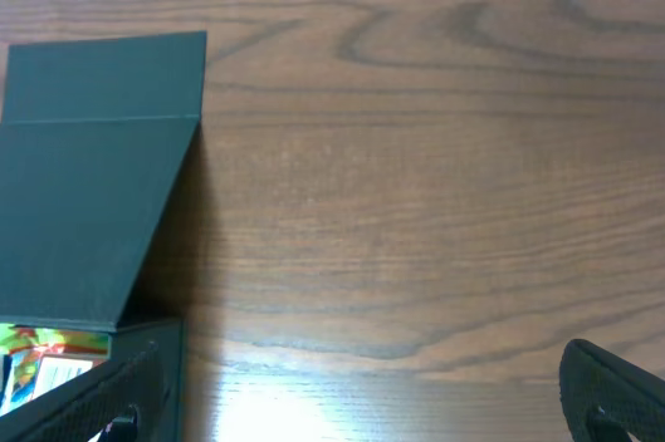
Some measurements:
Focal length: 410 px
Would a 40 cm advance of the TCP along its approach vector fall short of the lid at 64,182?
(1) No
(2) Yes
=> 1
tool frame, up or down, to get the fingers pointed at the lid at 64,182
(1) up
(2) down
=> 2
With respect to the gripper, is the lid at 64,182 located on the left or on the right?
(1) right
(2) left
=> 2
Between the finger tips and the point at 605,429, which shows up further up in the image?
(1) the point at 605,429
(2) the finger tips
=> 2
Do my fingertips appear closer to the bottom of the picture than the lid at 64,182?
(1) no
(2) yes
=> 2
